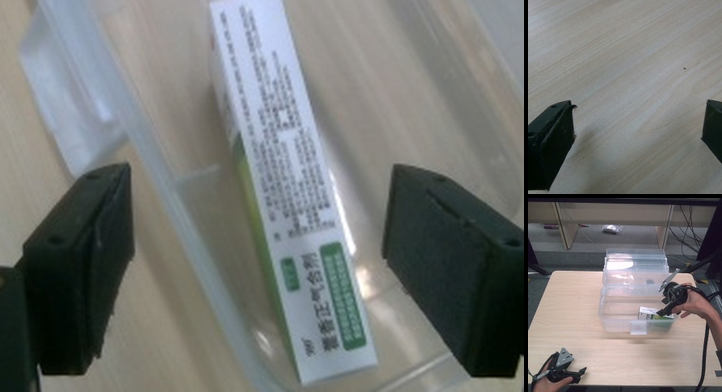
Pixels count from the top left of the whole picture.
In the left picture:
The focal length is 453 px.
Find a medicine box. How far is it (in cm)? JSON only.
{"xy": [288, 204], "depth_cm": 15.7}
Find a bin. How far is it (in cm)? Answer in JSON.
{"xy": [131, 123], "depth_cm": 15.8}
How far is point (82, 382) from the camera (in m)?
0.241
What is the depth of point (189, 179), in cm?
25.7
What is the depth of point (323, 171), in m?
0.159
